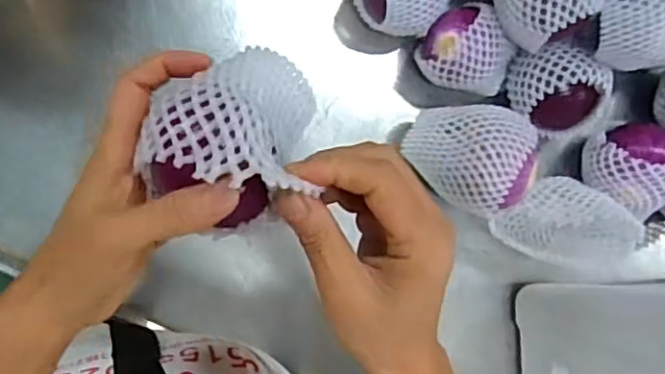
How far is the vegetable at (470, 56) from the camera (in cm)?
55.0
